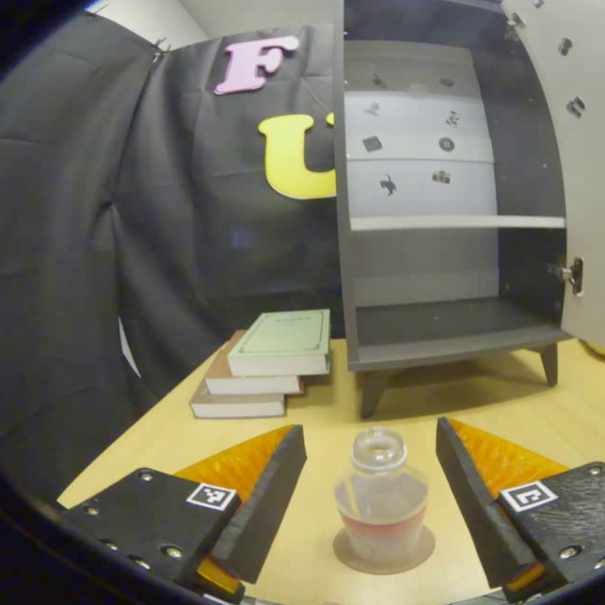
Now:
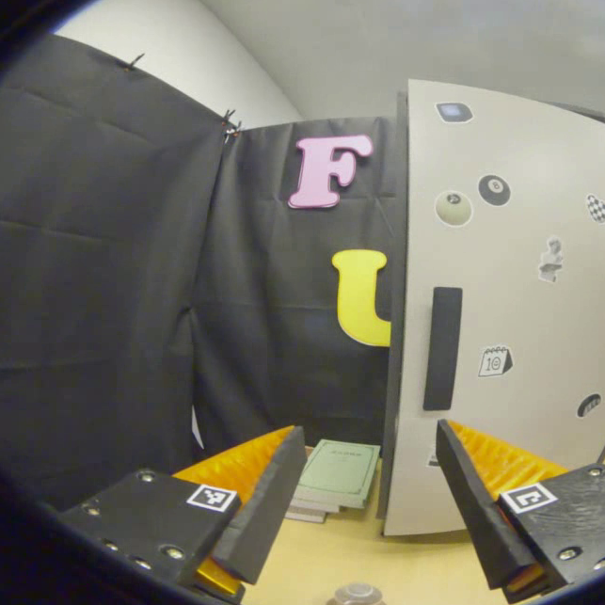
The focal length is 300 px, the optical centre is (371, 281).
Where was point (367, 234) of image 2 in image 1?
[293, 106]
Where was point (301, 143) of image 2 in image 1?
[230, 47]
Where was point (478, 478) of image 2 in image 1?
on the gripper
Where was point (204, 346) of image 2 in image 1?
[127, 241]
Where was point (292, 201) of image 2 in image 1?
[218, 89]
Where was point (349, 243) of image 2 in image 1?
[276, 113]
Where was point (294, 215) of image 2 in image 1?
[220, 100]
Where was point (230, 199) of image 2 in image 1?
[156, 97]
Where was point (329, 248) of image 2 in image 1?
[256, 120]
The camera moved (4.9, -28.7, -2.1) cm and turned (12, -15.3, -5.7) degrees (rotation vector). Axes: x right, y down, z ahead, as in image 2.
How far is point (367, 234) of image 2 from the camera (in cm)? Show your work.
Match in image 1: (293, 106)
Lens distortion: too large to triangulate
Depth ≈ 92.3 cm
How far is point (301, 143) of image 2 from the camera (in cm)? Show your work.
Match in image 1: (230, 47)
Lens distortion: too large to triangulate
Depth ≈ 103.3 cm
